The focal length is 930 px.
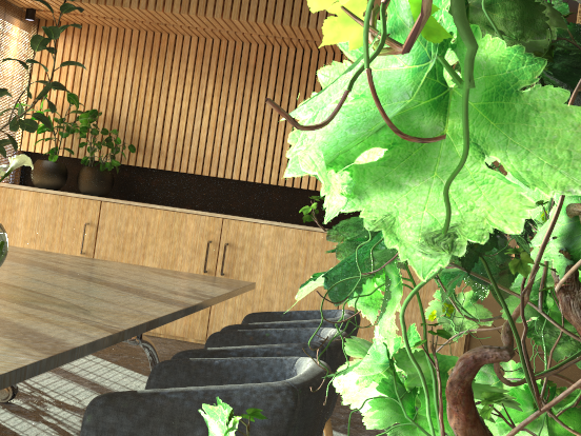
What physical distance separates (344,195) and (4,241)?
3.78 m

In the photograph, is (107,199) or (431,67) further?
(107,199)

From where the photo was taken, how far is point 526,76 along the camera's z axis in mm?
301

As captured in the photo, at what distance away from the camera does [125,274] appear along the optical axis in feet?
16.6

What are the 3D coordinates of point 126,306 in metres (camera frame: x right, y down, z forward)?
(-0.64, 0.35, 3.68)

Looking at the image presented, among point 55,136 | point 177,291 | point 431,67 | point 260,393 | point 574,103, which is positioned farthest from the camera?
point 55,136

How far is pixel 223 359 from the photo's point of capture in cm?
314

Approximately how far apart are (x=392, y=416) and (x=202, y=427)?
1.65 m

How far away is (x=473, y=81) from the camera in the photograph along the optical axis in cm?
26

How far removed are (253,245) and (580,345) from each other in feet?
26.3

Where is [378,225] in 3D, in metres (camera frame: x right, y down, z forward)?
(0.03, 0.00, 0.30)

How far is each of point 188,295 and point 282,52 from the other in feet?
18.3

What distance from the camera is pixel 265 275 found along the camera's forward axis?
899 cm

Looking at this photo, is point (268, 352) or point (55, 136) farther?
point (55, 136)

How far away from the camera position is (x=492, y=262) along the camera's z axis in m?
1.35

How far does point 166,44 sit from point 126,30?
0.46m

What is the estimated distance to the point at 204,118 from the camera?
9701 mm

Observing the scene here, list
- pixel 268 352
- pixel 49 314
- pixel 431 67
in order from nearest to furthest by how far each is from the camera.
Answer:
pixel 431 67
pixel 49 314
pixel 268 352

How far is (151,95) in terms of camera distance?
9.78 meters

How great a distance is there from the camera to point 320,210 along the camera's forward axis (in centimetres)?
974

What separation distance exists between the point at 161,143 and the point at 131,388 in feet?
12.8

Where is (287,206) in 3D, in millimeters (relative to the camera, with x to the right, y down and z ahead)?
(-28, -117, 9788)

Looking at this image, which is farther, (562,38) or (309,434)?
(309,434)
